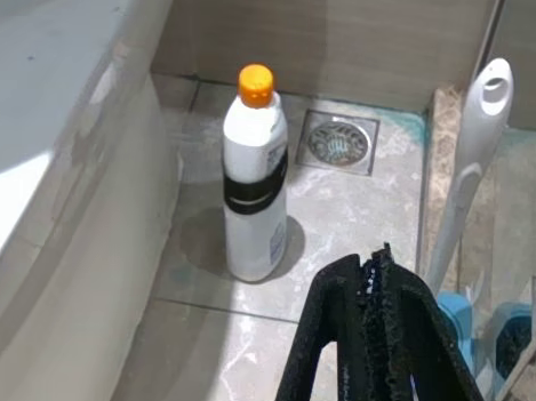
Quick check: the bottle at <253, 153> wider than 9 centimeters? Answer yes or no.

No.

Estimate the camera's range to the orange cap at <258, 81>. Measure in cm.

That's 63.1 centimeters.

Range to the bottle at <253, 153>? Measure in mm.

Its depth is about 662 millimeters.

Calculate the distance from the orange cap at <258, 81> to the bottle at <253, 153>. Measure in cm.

approx 6.4 centimeters

